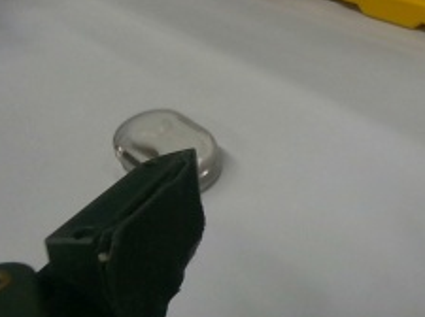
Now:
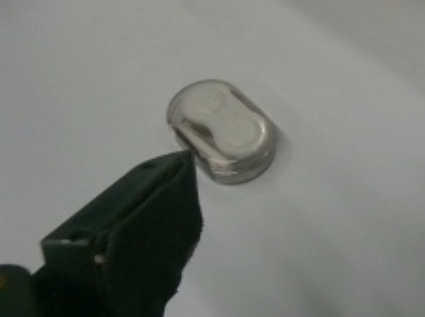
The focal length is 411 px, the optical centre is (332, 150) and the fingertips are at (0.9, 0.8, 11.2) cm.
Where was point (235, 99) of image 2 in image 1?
[181, 123]
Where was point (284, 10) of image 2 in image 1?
[226, 58]
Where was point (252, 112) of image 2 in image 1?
[198, 133]
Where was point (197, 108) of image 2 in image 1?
[143, 133]
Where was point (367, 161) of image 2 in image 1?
[311, 170]
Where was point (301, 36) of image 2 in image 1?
[243, 77]
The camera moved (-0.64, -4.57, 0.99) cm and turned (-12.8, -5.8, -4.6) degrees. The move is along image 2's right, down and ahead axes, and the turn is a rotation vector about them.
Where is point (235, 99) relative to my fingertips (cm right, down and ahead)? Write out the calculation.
Match in image 1: (181, 123)
Lens distortion: small
With the camera's turn undone = (181, 123) rotated by (12.8, 5.8, 4.6) degrees = (228, 19)
Parallax in y = 19 - 99 = -80 px
Pixels from centre = 19 - 150 = -131 px
Depth = (focal length × move down - pixels from centre × move ahead) / parallax = (411 × (-4.57) - (-131) × 0.99) / (-80) = (-1878.27 - (-129.69)) / (-80) = -1748.58 / (-80) = 21.9 cm
Right of the camera = (x - centre x) × depth / focal length = (235 - 332) × 21.9 / 411 = -5.2 cm
Down from the camera = (y - centre y) × depth / focal length = (99 - 150) × 21.9 / 411 = -2.7 cm
From the fingertips = (right, down, depth) - fingertips = (-5.2, -2.7, 21.9) - (0.9, 0.8, 11.2) = (-6.1, -3.5, 10.7) cm
Is that point where the fingertips would close? no
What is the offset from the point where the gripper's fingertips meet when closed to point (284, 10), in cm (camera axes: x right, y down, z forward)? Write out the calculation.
Match in image 1: (226, 58)
Lens distortion: small
With the camera's turn undone = (226, 58) rotated by (12.8, 5.8, 4.6) degrees = (275, -49)
Parallax in y = -49 - 10 = -59 px
Pixels from centre = -49 - 150 = -199 px
Depth = (focal length × move down - pixels from centre × move ahead) / parallax = (411 × (-4.57) - (-199) × 0.99) / (-59) = (-1878.27 - (-197.01)) / (-59) = -1681.26 / (-59) = 28.5 cm
Right of the camera = (x - centre x) × depth / focal length = (284 - 332) × 28.5 / 411 = -3.3 cm
Down from the camera = (y - centre y) × depth / focal length = (10 - 150) × 28.5 / 411 = -9.7 cm
From the fingertips = (right, down, depth) - fingertips = (-3.3, -9.7, 28.5) - (0.9, 0.8, 11.2) = (-4.2, -10.5, 17.3) cm
Is that point where the fingertips would close? no
